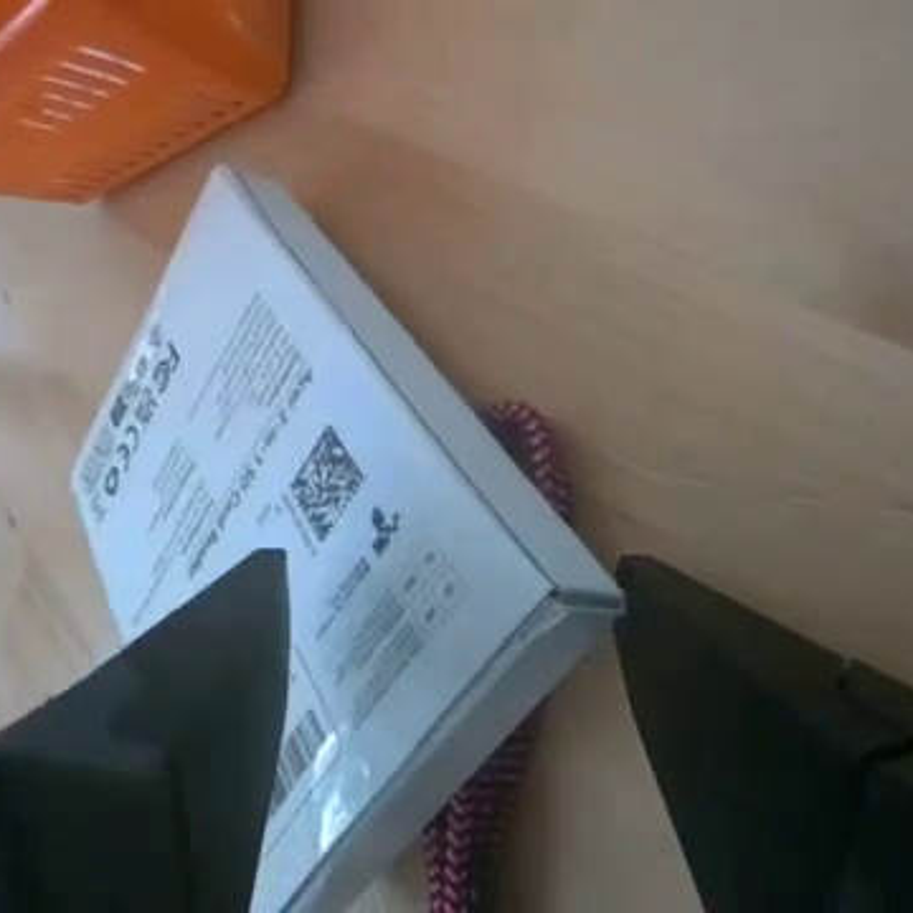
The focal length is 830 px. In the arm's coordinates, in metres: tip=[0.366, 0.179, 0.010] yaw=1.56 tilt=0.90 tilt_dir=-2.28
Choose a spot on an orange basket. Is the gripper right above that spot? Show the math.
Orange basket: at (26, 97)
Where the gripper would land: (490, 592)
Gap right in the image ~ -0.098 m
Gap up in the image ~ 0.102 m
Image right, in the arm's axes = (cos(yaw), sin(yaw)) = (cos(1.56), sin(1.56)) = (0.011, 1.000)
Image up, in the arm's axes = (-sin(yaw), cos(yaw)) = (-1.000, 0.011)
Move = gap right * image right + gap up * image up = -0.098 * (0.011, 1.000) + 0.102 * (-1.000, 0.011) = (-0.103, -0.097) m
Target = tip + move = (0.366, 0.179) + (-0.103, -0.097) = (0.263, 0.082) m
Distance to move = sqrt((-0.103)**2 + (-0.097)**2) = 0.141 m
Lined up (within 0.02 m)? 0.141 >= 0.02, so no
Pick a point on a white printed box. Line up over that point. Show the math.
White printed box: at (287, 434)
Where the gripper would land: (490, 592)
Gap right in the image ~ -0.032 m
Gap up in the image ~ 0.024 m
Image right, in the arm's axes = (cos(yaw), sin(yaw)) = (cos(1.56), sin(1.56)) = (0.011, 1.000)
Image up, in the arm's axes = (-sin(yaw), cos(yaw)) = (-1.000, 0.011)
Move = gap right * image right + gap up * image up = -0.032 * (0.011, 1.000) + 0.024 * (-1.000, 0.011) = (-0.024, -0.032) m
Target = tip + move = (0.366, 0.179) + (-0.024, -0.032) = (0.342, 0.147) m
Distance to move = sqrt((-0.024)**2 + (-0.032)**2) = 0.040 m
Lined up before the move (within 0.02 m)? 0.040 >= 0.02, so no
